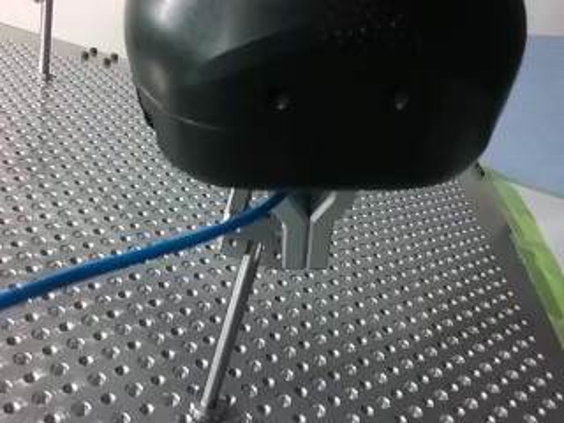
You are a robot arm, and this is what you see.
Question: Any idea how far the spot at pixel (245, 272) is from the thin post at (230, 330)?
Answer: about 0.034 m

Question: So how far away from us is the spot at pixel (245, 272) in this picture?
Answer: about 0.232 m

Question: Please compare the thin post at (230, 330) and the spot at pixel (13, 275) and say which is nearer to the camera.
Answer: the thin post at (230, 330)

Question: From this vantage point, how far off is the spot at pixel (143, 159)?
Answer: about 0.508 m

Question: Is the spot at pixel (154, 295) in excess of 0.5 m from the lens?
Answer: no

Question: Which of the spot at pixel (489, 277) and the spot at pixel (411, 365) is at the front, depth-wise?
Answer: the spot at pixel (411, 365)

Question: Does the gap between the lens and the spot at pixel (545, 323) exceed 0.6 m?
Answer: no

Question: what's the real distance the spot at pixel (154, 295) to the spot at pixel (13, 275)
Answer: about 0.086 m

